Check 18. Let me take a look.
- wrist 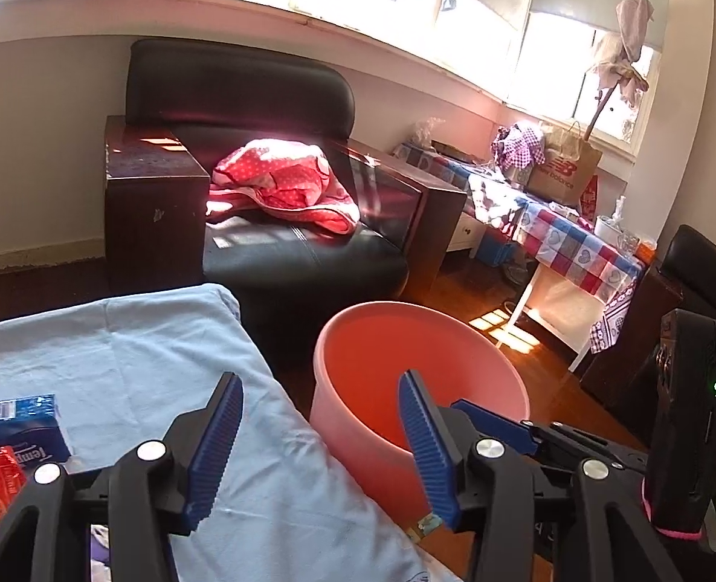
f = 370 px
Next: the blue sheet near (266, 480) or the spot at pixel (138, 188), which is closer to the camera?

The blue sheet near (266, 480).

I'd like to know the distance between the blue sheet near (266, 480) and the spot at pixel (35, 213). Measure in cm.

~127.7cm.

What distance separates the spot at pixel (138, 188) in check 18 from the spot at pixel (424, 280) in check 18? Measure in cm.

~83.7cm.

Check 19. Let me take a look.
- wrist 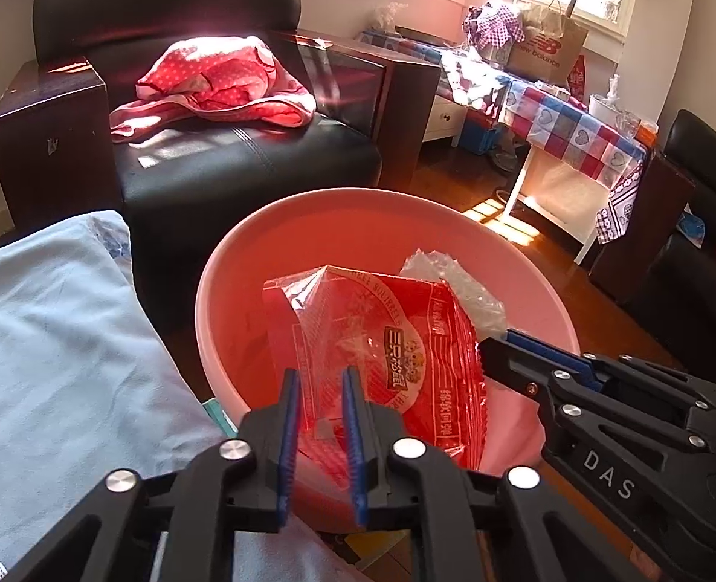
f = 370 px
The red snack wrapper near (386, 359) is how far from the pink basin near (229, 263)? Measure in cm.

~11.1cm.

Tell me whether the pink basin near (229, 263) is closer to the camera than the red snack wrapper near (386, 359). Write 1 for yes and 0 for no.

0

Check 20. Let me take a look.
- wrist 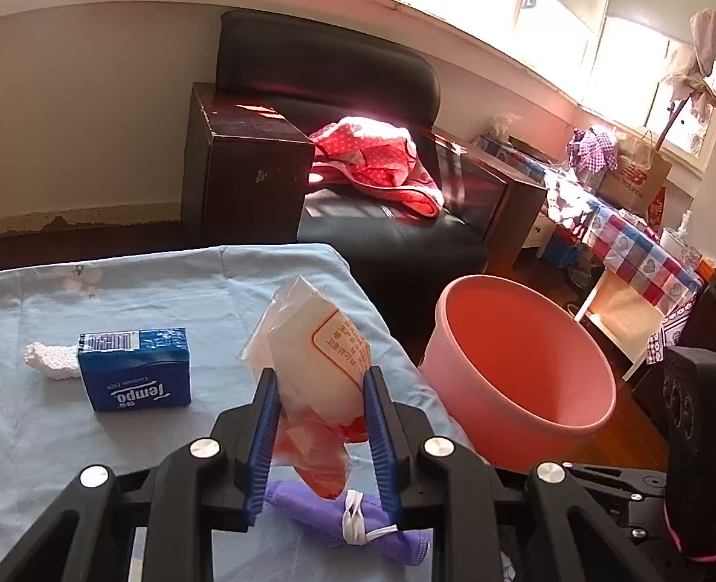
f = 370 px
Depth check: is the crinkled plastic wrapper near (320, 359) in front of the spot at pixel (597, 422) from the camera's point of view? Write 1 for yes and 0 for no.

1

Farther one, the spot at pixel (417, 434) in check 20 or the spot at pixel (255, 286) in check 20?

The spot at pixel (255, 286) in check 20.

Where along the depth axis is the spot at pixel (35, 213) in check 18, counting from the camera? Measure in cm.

~89.4cm.

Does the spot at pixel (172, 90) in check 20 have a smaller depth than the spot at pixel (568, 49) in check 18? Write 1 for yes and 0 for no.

1

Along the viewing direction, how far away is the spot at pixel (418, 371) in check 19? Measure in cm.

~14.5cm.

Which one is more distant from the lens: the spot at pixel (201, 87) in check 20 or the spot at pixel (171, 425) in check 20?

The spot at pixel (201, 87) in check 20.

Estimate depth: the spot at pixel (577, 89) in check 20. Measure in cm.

~185.0cm.

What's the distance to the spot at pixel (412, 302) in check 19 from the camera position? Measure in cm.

~15.7cm.

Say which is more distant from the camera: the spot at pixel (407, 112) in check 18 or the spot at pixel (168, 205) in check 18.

The spot at pixel (407, 112) in check 18.

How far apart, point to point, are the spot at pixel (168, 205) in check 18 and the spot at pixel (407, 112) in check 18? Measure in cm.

~151.2cm.

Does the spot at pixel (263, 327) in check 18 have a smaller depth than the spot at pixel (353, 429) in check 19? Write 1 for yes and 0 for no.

0

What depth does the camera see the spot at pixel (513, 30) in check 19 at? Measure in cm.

~120.4cm.

